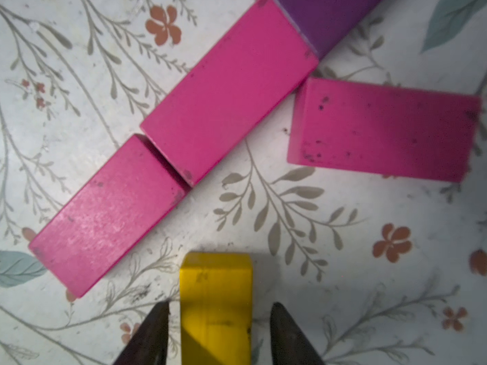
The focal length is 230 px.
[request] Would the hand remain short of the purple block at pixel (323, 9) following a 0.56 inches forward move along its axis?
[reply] yes
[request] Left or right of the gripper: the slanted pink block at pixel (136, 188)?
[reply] left
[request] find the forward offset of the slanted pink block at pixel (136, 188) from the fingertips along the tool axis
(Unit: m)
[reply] 0.014 metres
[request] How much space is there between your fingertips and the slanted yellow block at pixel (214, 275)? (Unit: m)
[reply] 0.022 metres
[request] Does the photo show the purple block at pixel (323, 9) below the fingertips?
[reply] no
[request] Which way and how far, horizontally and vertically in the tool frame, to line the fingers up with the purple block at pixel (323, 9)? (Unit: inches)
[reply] 1.3 inches to the right; 4.0 inches up
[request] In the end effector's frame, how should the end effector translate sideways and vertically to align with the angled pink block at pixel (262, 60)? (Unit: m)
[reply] 0.013 metres to the right; 0.088 metres up
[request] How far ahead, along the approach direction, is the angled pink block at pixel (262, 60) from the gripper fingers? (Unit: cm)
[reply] 2.6 centimetres
